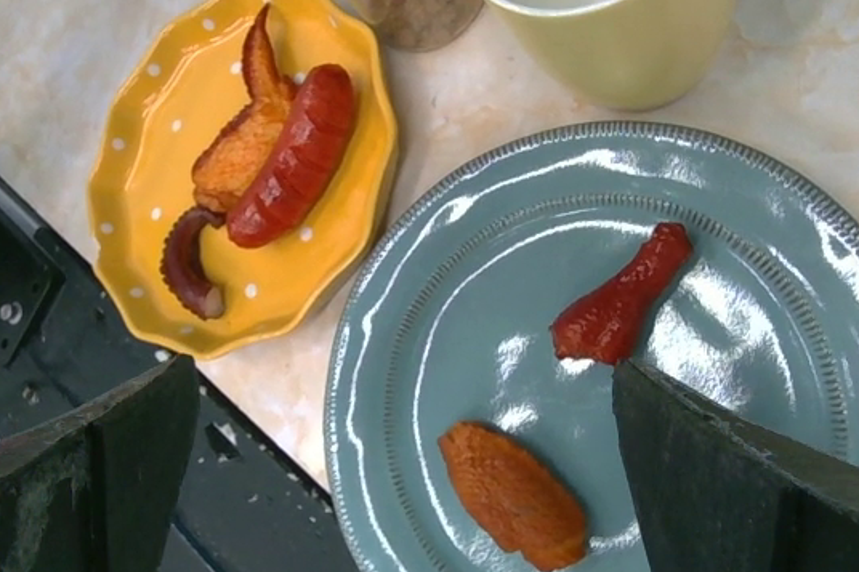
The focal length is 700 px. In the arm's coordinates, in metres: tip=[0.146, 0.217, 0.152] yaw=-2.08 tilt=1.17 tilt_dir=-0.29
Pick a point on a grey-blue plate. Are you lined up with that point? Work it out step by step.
Grey-blue plate: at (784, 369)
Spot straight below the gripper: (567, 408)
Error right in the image ≈ 0.077 m
Error up in the image ≈ 0.011 m
Image right, in the arm's axes = (cos(yaw), sin(yaw)) = (cos(-2.08), sin(-2.08)) = (-0.487, -0.873)
Image up, in the arm's axes = (-sin(yaw), cos(yaw)) = (0.873, -0.487)
Move = error right * image right + error up * image up = 0.077 * (-0.487, -0.873) + 0.011 * (0.873, -0.487) = (-0.028, -0.073) m
Goal = tip + move = (0.146, 0.217) + (-0.028, -0.073) = (0.118, 0.144) m
Length of the move = sqrt((-0.028)^2 + (-0.073)^2) = 0.078 m
Lined up (within 0.02 m)? 0.078 >= 0.02, so no
